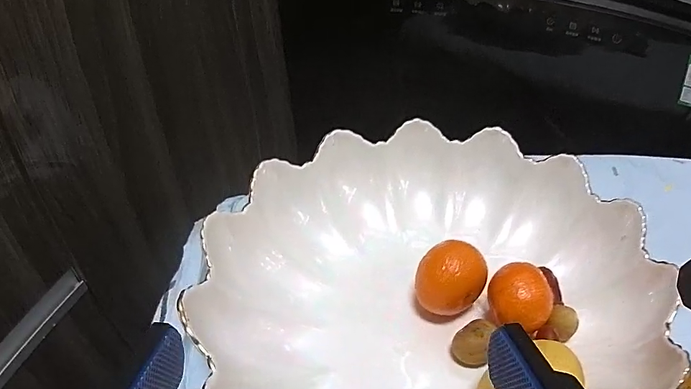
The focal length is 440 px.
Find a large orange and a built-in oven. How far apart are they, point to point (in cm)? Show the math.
Large orange: at (454, 270), depth ≈ 24.4 cm
Built-in oven: at (565, 39), depth ≈ 43.1 cm
Gap across the image ≈ 30.4 cm
Depth gap = 43.1 − 24.4 = 18.7 cm
Straight-line distance = √(gap across the image² + depth gap²) = √(30.4² + 18.7²) = 35.7 cm
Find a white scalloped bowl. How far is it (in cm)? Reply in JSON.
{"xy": [334, 380], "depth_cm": 24.0}
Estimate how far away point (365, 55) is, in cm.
55.9
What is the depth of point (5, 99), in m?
0.292
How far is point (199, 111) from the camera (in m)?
0.541
